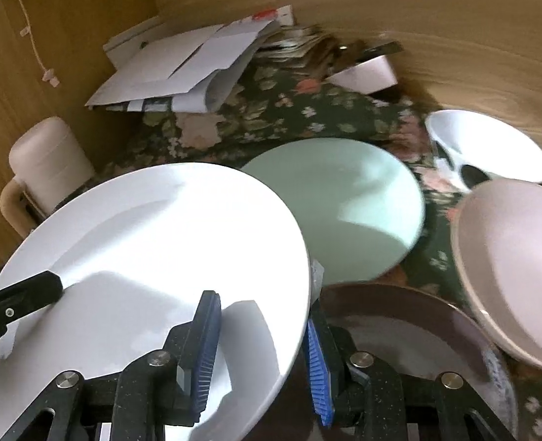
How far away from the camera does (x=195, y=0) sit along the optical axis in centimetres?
35.4

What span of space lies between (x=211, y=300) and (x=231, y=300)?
0.061 feet

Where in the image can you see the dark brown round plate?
(403, 369)

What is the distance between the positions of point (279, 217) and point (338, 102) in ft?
0.640

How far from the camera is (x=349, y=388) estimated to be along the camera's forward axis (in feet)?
0.228

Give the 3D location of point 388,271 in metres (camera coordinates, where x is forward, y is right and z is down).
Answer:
(0.206, 0.084, 0.036)

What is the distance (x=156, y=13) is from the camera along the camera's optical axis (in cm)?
38.3

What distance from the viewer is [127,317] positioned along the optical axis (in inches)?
5.32

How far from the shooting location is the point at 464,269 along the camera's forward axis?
0.148 meters

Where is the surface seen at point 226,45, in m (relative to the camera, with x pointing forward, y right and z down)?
(0.259, -0.041, -0.170)

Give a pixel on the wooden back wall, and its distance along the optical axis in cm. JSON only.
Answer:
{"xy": [486, 43], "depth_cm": 23.4}

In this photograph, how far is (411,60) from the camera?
0.302 meters

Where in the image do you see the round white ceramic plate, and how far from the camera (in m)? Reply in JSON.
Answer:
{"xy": [161, 275], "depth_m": 0.145}

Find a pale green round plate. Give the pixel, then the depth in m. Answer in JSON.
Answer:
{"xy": [354, 210], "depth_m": 0.268}

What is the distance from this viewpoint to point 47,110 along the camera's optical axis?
0.280 m

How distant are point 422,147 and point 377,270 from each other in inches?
6.99

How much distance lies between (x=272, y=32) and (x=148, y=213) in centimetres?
24.0

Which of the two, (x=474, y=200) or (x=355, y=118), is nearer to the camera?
(x=474, y=200)

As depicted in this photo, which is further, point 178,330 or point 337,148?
point 337,148

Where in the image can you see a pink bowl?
(535, 271)

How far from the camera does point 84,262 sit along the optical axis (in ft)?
0.524

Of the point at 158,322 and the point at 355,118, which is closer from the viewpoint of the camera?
the point at 158,322
